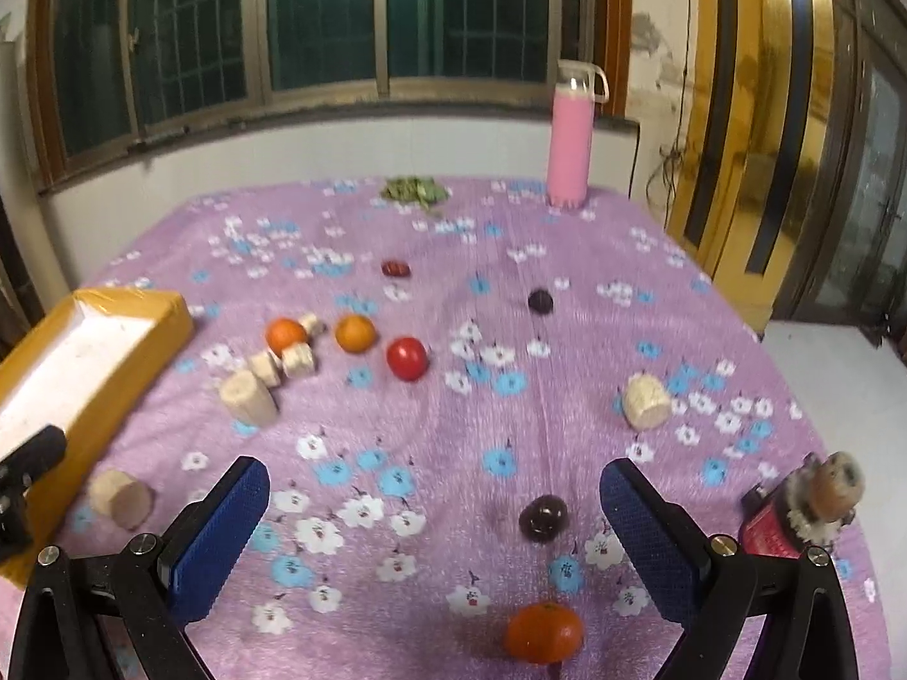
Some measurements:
Query: Measure the width of the tomato from the image.
Result: About 1.1 in across.
Query: Of the tomato and the glossy tangerine, which sits deeper in the scene?
Result: The tomato, by depth.
